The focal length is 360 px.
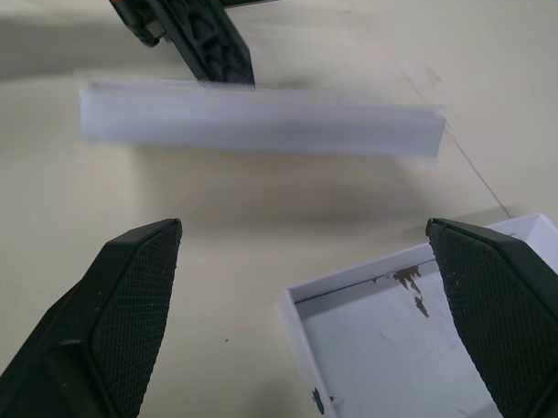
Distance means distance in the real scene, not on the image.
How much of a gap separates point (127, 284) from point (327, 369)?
127mm

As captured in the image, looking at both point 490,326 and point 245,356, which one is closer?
point 490,326

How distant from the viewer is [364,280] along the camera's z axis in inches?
7.87

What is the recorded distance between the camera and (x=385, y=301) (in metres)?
0.196

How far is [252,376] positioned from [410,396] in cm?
7.5

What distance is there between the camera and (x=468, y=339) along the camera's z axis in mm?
83

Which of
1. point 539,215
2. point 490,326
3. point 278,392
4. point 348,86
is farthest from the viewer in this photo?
point 348,86

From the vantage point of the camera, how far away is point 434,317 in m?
0.196

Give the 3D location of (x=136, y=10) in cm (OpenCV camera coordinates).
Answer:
(-7.3, -10.2, 18.1)

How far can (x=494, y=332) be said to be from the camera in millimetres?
73

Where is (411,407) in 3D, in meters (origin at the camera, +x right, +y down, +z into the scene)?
(0.061, 0.091, 0.166)

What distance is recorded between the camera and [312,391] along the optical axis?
0.161 metres

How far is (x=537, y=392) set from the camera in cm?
6.2

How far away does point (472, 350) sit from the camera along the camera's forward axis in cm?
8.1

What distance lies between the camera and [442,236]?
9.6cm

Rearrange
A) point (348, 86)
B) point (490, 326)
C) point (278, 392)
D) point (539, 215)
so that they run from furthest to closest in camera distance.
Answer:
1. point (348, 86)
2. point (539, 215)
3. point (278, 392)
4. point (490, 326)

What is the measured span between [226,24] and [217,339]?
159mm

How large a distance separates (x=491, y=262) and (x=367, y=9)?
412 millimetres

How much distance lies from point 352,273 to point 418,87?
221 millimetres

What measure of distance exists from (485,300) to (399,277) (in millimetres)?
134

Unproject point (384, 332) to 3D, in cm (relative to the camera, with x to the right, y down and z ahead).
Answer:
(5.4, 6.3, 18.6)

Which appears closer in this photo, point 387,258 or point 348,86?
point 387,258

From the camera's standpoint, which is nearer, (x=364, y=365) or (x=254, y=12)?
(x=364, y=365)
